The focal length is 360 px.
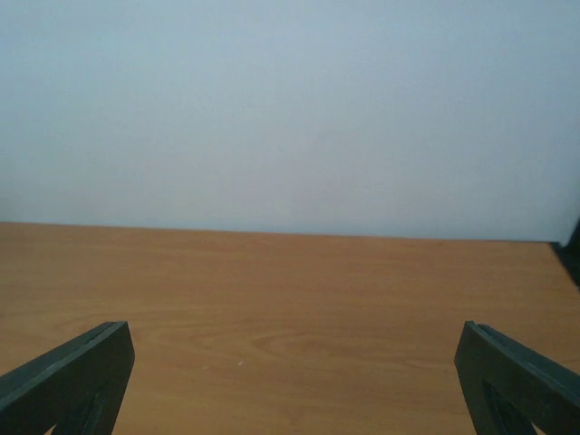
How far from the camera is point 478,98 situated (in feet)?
1.287

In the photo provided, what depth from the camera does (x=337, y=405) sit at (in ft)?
1.020

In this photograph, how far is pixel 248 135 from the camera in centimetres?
46.1

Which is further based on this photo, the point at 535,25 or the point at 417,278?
the point at 417,278

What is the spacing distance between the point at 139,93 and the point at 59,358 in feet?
1.469

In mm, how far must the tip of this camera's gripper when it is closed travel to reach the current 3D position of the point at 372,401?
262

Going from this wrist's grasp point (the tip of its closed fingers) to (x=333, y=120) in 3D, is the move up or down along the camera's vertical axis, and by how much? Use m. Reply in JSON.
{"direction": "up", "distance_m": 0.152}

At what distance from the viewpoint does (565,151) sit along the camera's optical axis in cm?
41.2

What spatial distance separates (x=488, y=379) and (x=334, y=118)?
0.384 meters

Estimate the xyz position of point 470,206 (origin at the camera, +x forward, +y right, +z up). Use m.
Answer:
(0.472, 0.241, 0.014)

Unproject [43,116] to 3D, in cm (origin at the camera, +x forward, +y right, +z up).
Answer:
(49.1, -34.6, 14.0)

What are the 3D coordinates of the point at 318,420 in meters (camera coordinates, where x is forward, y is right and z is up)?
(0.302, 0.024, -0.174)

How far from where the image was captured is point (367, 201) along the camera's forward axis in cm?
49.2

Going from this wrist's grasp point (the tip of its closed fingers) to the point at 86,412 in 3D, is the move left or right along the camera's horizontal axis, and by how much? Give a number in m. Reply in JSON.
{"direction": "left", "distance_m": 0.047}

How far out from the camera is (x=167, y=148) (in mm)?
491

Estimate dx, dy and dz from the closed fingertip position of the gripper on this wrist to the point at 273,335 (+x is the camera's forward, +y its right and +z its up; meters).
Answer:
(0.282, -0.019, -0.093)

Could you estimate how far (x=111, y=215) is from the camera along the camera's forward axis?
1.907ft

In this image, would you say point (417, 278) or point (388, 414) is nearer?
point (388, 414)

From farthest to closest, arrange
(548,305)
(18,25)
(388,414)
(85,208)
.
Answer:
(85,208), (18,25), (548,305), (388,414)

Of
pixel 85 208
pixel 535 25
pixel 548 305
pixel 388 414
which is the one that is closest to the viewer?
pixel 388 414

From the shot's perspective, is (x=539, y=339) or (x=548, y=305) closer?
(x=539, y=339)

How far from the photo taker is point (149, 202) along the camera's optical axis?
553 mm

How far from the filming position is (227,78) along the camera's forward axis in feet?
1.383

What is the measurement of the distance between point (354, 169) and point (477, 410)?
0.400 m

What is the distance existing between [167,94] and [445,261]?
1.347ft

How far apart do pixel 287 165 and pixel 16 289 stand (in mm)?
397
